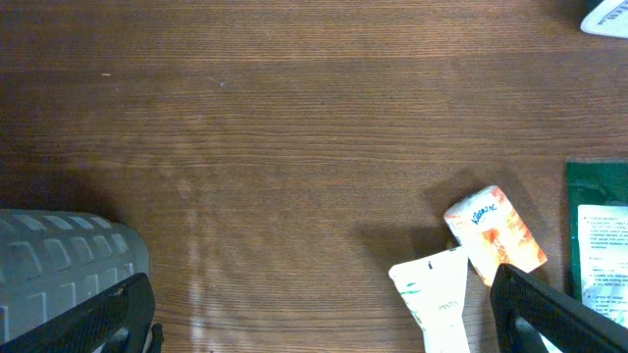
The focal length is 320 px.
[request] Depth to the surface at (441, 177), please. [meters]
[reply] 0.306
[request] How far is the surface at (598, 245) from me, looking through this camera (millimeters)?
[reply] 279
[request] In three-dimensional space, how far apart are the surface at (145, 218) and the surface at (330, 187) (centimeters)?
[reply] 19.1
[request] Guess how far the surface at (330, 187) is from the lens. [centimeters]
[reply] 31.3
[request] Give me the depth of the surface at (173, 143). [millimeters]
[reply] 327
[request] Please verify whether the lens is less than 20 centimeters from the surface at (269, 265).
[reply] nope
